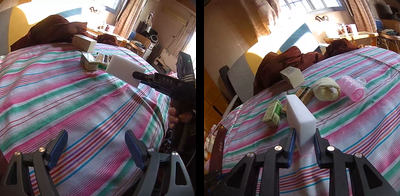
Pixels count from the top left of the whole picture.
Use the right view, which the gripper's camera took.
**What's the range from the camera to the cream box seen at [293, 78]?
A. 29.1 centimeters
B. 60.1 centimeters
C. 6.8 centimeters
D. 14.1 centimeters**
A

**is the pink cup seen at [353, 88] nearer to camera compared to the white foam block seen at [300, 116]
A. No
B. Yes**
A

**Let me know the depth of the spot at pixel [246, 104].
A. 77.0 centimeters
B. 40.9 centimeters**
B

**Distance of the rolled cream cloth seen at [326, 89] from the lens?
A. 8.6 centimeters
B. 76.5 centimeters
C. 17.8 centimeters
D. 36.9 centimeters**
C

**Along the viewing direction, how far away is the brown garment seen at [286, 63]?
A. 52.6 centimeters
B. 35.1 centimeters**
B

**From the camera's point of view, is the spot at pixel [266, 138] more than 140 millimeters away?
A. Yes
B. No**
A

